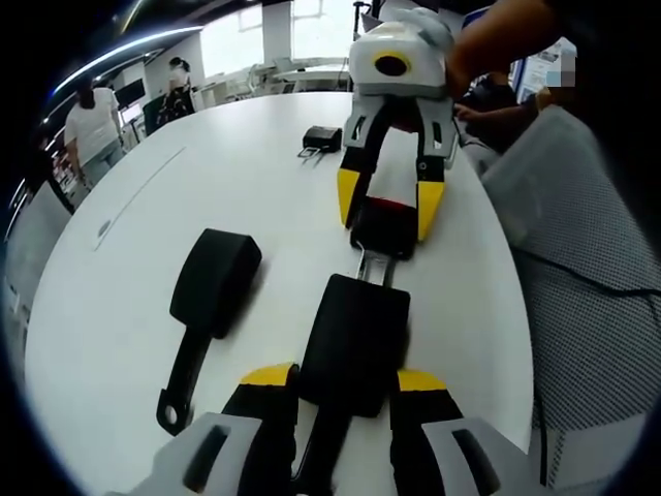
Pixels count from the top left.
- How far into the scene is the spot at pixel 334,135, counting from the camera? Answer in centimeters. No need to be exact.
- 26 centimeters
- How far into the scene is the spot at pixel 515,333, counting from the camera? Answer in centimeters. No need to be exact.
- 13 centimeters
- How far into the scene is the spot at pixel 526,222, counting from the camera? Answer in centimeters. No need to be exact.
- 18 centimeters
